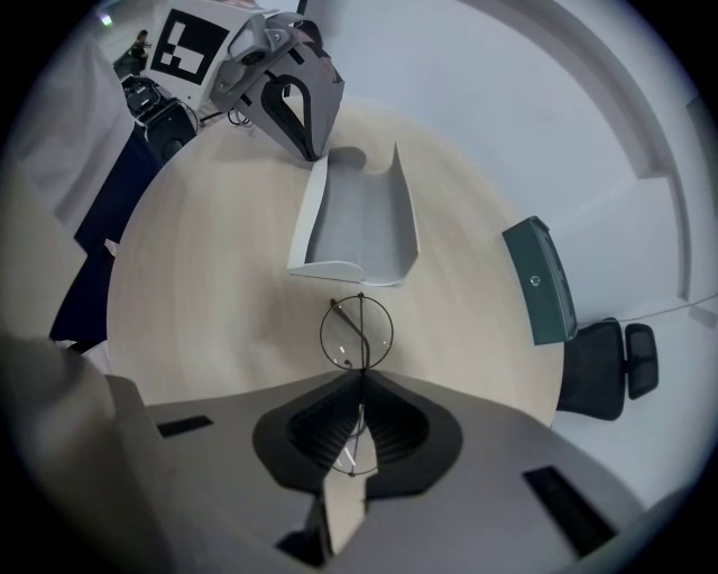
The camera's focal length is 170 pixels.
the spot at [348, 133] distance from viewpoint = 23 cm
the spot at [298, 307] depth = 13 cm
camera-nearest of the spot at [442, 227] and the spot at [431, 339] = the spot at [431, 339]
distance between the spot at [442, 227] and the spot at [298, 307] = 21 cm
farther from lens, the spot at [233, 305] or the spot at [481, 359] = the spot at [481, 359]
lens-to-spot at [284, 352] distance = 12 cm
